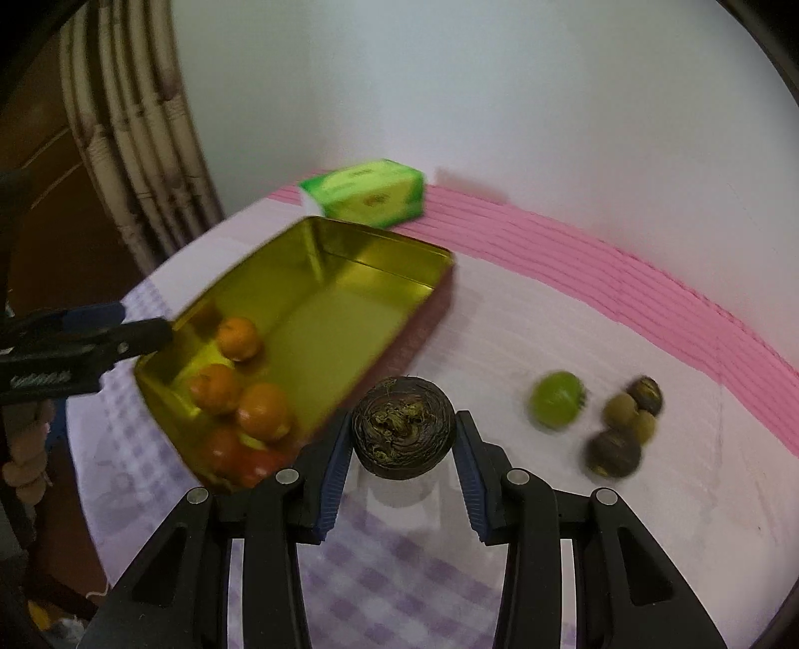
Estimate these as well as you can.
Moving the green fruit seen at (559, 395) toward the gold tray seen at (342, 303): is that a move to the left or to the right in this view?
left
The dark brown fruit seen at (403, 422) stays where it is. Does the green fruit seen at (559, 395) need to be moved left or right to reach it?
left
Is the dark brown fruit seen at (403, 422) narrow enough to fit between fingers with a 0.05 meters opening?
yes
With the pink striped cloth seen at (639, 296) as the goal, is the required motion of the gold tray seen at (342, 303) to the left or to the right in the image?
right
